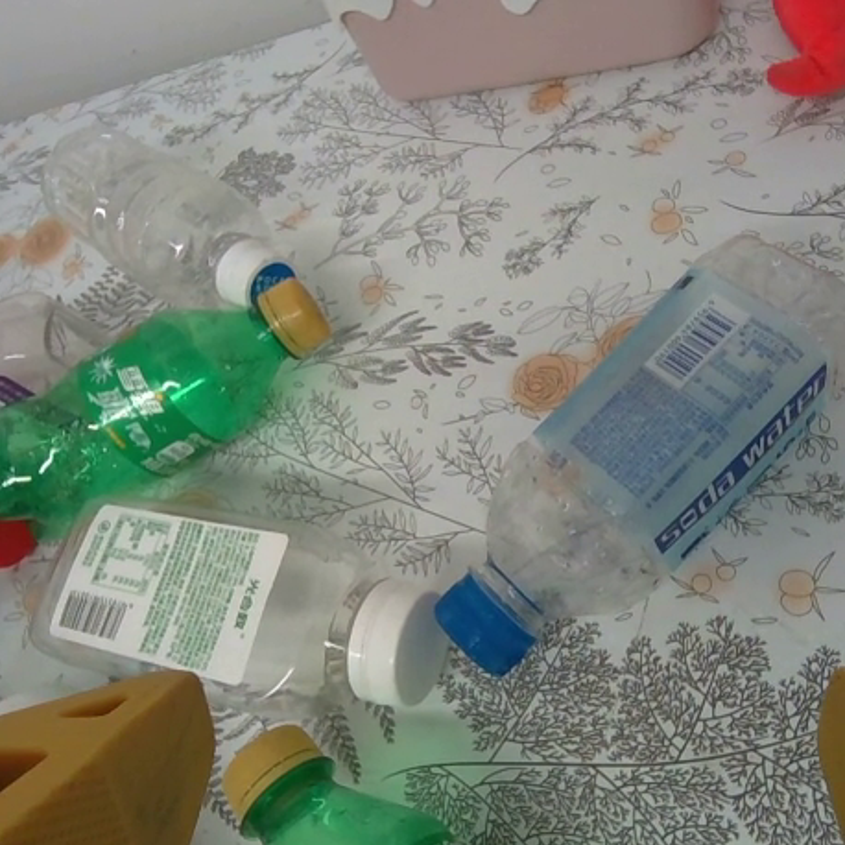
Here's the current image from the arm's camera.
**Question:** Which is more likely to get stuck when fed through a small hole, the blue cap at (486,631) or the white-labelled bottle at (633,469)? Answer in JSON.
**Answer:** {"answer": "the white-labelled bottle"}

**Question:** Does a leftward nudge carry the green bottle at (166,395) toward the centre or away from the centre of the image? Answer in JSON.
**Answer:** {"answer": "away from the centre"}

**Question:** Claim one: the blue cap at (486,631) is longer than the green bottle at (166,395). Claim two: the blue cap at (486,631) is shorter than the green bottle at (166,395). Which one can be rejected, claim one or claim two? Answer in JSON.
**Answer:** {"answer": "claim one"}

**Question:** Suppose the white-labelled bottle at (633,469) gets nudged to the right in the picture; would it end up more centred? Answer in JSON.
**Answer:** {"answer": "no"}

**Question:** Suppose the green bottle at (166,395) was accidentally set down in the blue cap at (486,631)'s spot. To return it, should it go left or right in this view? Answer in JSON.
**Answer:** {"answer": "left"}

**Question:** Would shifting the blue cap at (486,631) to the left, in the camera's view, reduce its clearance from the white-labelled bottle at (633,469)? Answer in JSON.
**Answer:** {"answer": "no"}

